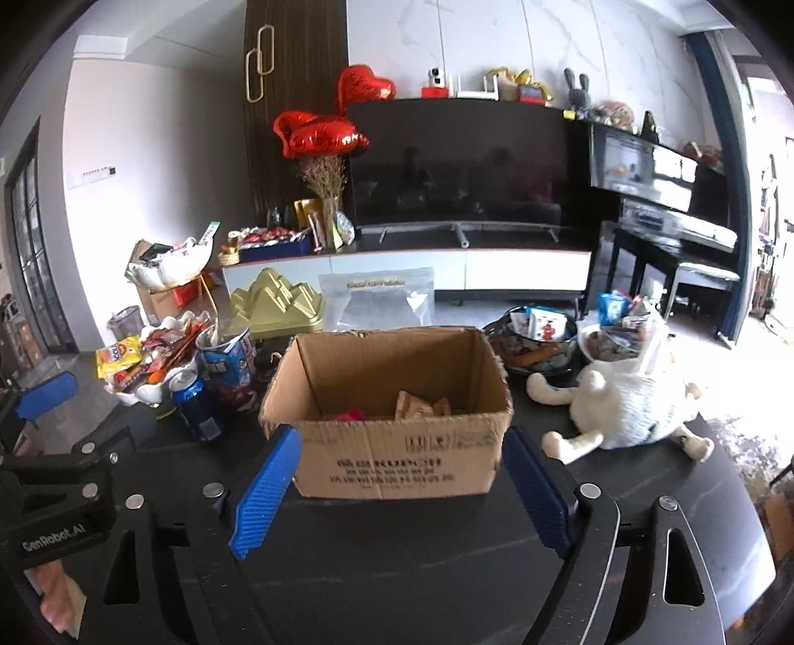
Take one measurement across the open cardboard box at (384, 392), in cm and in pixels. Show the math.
True span ≈ 20.7 cm
Edge pixels: (382, 330), (390, 500)
Span in pixels = √((390 - 382)² + (500 - 330)²) = 170 px
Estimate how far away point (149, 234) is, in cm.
173.6
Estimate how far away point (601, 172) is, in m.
1.200
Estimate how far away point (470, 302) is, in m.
1.689
